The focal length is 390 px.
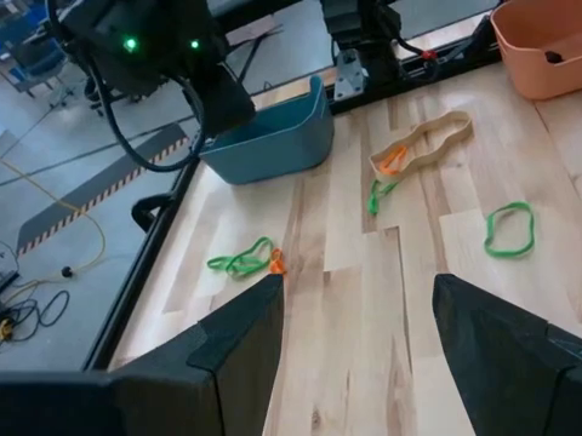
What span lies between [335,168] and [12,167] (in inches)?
197.74

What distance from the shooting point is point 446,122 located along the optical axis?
1.657 ft

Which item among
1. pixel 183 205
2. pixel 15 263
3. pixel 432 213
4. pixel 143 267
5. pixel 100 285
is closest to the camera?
pixel 432 213

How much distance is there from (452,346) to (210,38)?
0.387 meters

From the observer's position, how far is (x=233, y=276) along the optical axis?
0.492 metres

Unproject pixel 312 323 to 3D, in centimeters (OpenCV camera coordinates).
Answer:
(2.2, 10.6, 39.2)

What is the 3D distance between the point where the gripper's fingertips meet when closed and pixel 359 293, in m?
0.292

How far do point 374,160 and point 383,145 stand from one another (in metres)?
0.042

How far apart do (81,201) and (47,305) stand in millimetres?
1055

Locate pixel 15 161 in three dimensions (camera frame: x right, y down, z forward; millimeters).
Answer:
(-3061, -628, 4625)

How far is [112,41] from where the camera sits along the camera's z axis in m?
0.319

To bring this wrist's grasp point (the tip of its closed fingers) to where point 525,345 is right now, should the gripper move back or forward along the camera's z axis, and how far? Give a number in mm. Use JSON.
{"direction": "back", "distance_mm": 45}

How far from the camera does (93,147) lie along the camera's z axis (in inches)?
153.23

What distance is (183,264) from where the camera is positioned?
0.555m

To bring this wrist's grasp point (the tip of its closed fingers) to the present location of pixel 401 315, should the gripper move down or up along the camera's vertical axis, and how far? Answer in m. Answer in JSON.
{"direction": "down", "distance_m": 0.070}

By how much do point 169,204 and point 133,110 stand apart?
13.105ft

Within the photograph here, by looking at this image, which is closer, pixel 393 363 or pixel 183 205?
pixel 393 363

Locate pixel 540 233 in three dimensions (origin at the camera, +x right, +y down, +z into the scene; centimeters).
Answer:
(23.1, 1.4, 34.3)

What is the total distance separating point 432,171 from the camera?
1.513 feet

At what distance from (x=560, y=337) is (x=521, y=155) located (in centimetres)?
41.8

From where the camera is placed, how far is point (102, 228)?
2677 mm

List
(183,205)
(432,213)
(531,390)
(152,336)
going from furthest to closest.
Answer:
(183,205) → (152,336) → (432,213) → (531,390)

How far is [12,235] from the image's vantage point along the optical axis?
10.637 ft

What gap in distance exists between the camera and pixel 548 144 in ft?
1.341

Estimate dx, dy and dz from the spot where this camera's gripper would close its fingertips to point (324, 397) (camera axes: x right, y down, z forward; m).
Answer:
(0.009, 0.135, 0.227)

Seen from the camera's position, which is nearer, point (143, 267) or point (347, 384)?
point (347, 384)

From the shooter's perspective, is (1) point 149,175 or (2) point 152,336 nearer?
(2) point 152,336
